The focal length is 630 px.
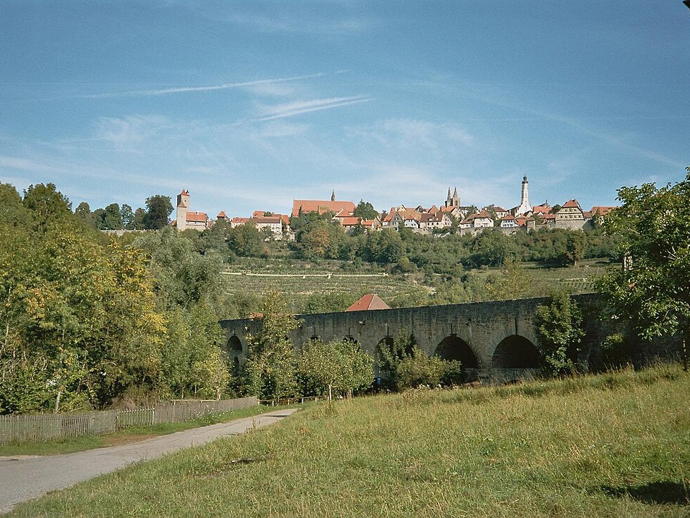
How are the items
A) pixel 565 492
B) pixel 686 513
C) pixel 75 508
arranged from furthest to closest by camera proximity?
1. pixel 75 508
2. pixel 565 492
3. pixel 686 513

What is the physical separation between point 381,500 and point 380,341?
2620 centimetres

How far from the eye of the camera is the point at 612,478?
614cm

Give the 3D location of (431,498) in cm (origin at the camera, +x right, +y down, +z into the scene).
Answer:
(84, 234, 619)

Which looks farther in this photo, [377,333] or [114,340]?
[377,333]

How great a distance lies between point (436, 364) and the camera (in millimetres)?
27250

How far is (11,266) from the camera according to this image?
22.8 m

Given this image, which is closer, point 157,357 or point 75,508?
point 75,508

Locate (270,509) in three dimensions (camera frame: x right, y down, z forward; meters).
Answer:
(-0.78, 2.60, 6.57)

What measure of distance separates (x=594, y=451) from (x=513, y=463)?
90 centimetres

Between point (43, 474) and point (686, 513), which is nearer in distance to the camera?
point (686, 513)

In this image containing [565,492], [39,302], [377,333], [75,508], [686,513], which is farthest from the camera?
[377,333]

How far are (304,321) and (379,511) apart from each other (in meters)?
32.1

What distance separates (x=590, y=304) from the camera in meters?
21.5

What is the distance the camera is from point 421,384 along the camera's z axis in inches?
1042

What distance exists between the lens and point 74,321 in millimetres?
20691

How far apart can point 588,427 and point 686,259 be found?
7.52 m

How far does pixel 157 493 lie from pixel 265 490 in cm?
183

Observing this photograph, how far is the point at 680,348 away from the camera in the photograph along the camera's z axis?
1865 centimetres

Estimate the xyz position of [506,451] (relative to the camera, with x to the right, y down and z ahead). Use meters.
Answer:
(2.06, 2.45, 8.07)

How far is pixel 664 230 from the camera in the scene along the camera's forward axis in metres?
15.5

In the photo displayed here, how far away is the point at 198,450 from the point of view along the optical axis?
40.4 feet

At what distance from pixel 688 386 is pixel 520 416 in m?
2.97
